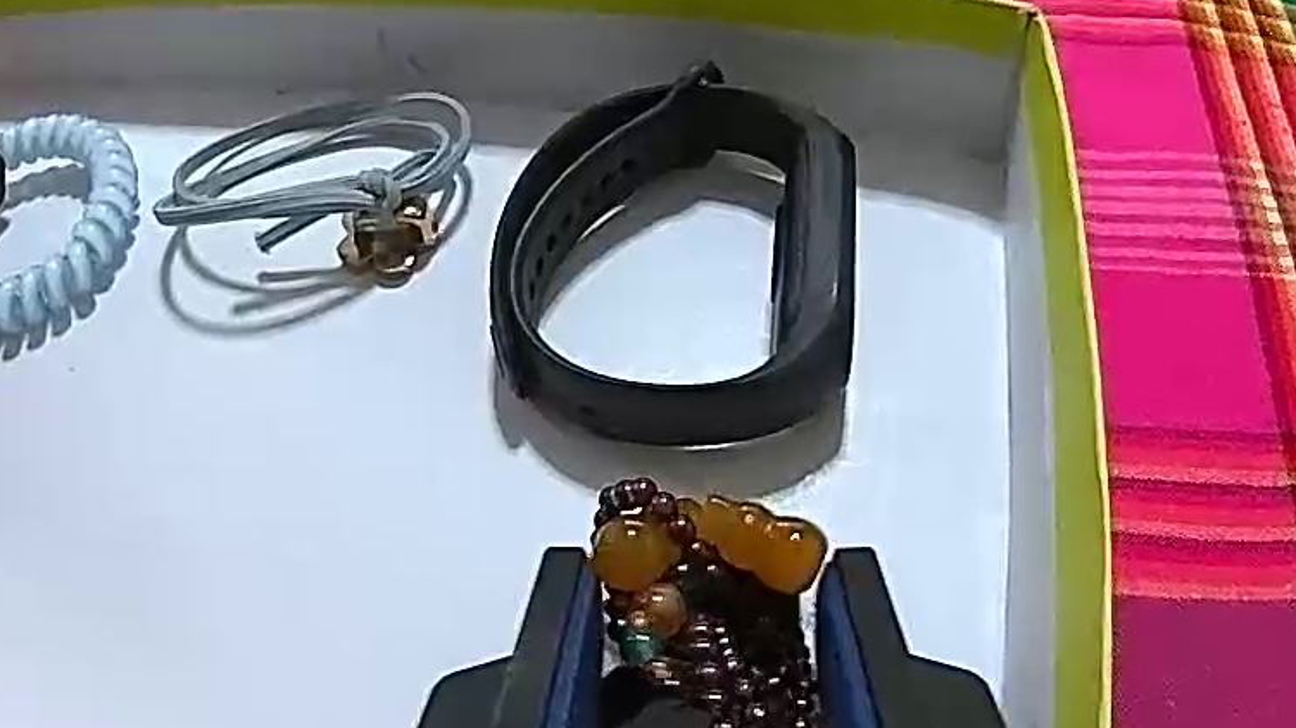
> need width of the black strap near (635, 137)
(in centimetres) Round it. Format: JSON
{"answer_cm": 5}
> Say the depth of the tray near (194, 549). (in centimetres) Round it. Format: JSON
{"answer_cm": 14}
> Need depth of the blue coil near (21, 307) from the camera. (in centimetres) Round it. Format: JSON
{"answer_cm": 16}
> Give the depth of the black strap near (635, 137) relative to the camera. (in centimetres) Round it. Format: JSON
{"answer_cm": 17}
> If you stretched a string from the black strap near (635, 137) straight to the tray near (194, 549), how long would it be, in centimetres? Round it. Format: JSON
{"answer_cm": 9}
